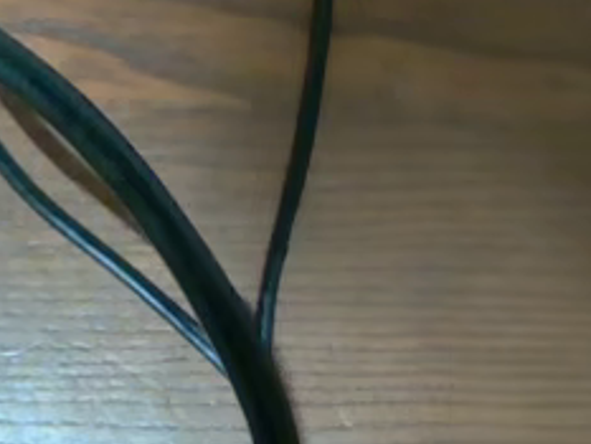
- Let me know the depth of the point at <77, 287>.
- I'd estimate 210 millimeters.
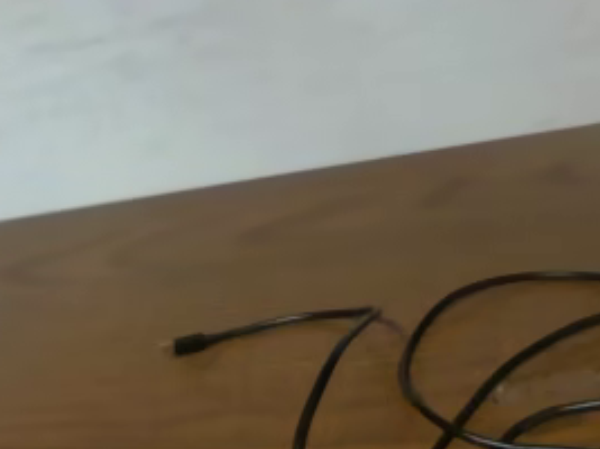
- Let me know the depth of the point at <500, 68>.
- I'd estimate 585 millimeters.
